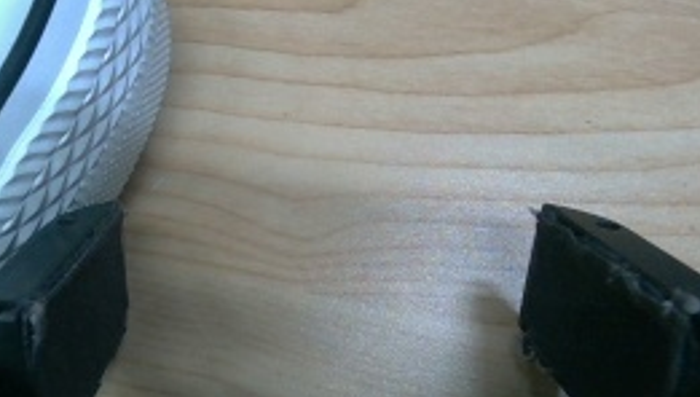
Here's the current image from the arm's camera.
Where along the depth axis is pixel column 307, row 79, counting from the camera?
13.3 cm.
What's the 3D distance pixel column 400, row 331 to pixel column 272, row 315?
2.3 cm.
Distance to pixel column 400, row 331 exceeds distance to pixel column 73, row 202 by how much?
2.5 cm.
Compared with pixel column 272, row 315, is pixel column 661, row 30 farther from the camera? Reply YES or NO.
YES.
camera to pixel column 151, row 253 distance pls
10.7 cm.
